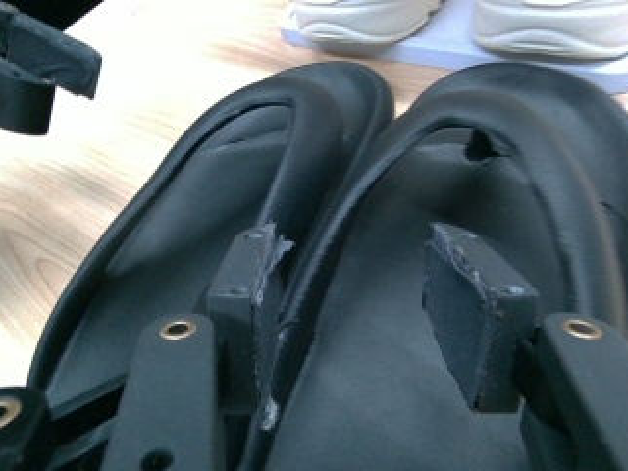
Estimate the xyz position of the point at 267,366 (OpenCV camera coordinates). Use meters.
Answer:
(-0.009, 0.025, 0.083)

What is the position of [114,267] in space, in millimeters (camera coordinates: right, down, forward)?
(-94, 15, 202)

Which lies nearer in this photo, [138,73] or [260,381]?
[260,381]

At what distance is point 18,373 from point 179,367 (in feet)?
0.667

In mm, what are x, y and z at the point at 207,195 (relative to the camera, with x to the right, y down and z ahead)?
(-52, -20, 208)

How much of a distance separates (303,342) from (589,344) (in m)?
0.107

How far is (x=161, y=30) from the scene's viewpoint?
38.5 centimetres

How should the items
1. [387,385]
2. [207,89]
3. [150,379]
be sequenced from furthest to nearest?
[207,89] > [387,385] > [150,379]

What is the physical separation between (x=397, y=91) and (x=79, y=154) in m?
0.227

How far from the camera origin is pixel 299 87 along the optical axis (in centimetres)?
19.0

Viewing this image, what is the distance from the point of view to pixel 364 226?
193mm

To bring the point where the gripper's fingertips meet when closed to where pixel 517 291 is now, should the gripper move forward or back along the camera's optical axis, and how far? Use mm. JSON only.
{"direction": "back", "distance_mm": 40}

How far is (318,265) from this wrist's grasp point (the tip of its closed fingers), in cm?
3.6

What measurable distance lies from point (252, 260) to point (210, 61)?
0.290m

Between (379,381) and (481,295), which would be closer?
(481,295)

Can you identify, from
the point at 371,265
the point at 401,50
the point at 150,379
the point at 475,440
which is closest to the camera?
the point at 150,379

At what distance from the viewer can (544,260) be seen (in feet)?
0.523

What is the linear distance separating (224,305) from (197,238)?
0.430ft

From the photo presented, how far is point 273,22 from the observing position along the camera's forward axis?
1.110 ft

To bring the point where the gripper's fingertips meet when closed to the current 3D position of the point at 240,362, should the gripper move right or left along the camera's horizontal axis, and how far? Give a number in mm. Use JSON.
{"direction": "left", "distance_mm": 23}

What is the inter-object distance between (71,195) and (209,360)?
10.49 inches

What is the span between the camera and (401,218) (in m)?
0.190

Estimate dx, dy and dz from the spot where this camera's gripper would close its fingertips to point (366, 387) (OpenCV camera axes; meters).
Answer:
(0.009, 0.048, 0.041)

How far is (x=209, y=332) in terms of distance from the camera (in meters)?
0.068

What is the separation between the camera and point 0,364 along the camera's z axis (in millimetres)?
218

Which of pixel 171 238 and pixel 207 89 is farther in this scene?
pixel 207 89

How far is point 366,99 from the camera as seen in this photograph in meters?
0.225
